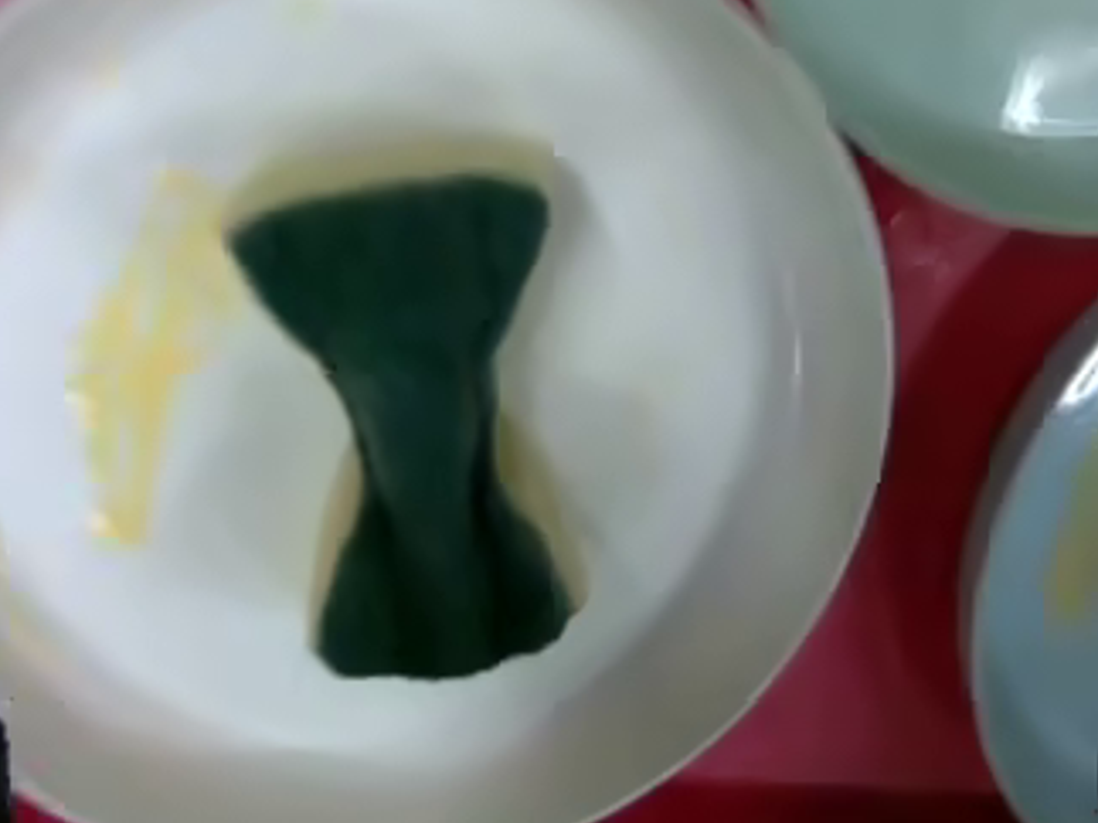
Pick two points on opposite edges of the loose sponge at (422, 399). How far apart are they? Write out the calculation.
Physical size ≈ 8.3 cm
Opposite edges: (380, 185), (477, 672)
Size in pixels = √((477 - 380)² + (672 - 185)²) = 497 px
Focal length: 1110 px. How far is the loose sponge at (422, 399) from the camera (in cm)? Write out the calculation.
Distance from the camera = focal length · physical size / size in pixels = 1110 · 8.3 / 497 = 18.5 cm
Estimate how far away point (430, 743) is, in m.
0.227
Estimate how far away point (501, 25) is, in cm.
18.7
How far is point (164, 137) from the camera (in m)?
0.186
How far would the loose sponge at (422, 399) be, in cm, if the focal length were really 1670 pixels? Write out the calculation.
Distance from the camera = focal length · physical size / size in pixels = 1670 · 8.3 / 497 = 27.9 cm
